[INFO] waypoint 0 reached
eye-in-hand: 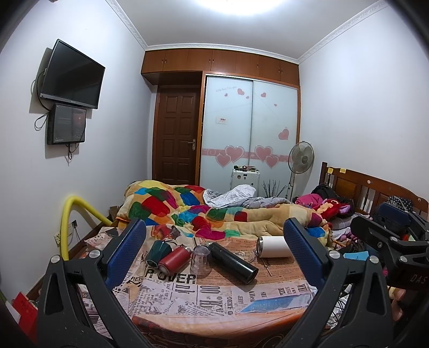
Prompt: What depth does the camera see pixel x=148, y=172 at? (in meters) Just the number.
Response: 3.06

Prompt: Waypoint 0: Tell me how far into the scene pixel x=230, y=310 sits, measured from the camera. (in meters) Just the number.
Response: 0.32

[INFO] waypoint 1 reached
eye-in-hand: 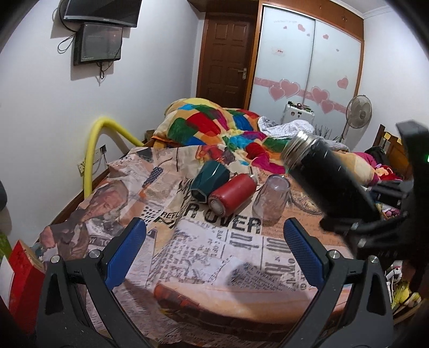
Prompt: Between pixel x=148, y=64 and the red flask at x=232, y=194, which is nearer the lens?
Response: red flask at x=232, y=194

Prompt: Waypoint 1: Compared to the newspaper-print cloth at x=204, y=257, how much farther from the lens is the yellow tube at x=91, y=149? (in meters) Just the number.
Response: 0.64

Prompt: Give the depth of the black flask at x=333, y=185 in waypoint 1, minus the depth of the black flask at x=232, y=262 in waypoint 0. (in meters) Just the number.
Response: -0.32

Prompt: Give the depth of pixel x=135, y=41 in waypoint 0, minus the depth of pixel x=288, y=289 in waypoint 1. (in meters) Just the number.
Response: 1.39

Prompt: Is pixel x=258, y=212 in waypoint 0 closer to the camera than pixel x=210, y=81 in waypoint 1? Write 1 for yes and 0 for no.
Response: 1

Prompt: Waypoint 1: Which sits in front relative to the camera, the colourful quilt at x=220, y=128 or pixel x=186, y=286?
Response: pixel x=186, y=286

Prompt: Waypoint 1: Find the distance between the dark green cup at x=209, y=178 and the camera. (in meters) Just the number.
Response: 0.36

